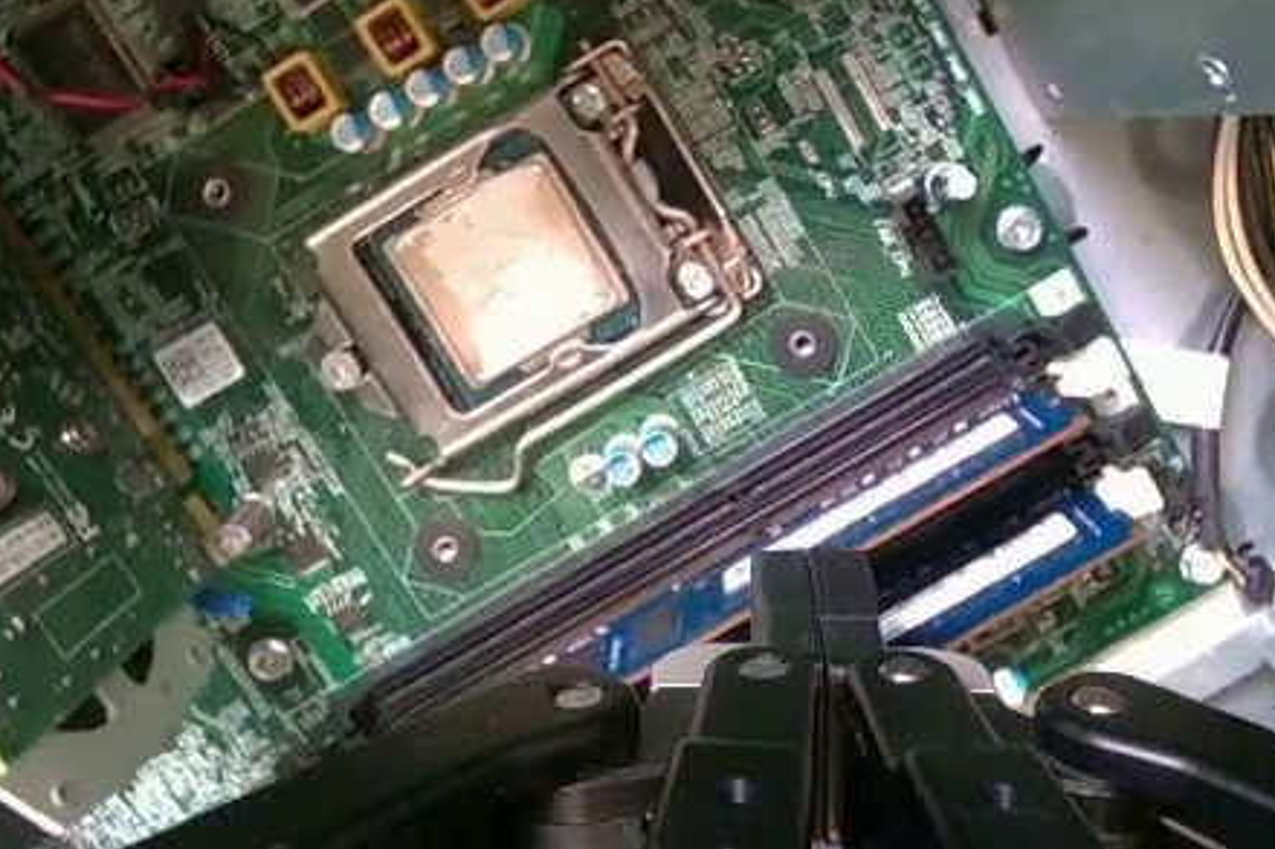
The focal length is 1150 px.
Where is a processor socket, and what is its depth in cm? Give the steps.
Location: (563, 253)
Endpoints: (362, 379), (697, 165)
Apparent size = sqrt((697 - 362)^2 + (379 - 165)^2) = 398 px
True size: about 7.0 cm
Depth = focal length * true size / apparent size = 1150 * 7.0 / 398 = 20.2 cm
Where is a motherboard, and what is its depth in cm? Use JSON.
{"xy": [415, 195], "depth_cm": 19.6}
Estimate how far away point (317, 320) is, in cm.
20.1
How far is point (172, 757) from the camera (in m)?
0.213
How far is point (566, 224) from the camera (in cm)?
19.6
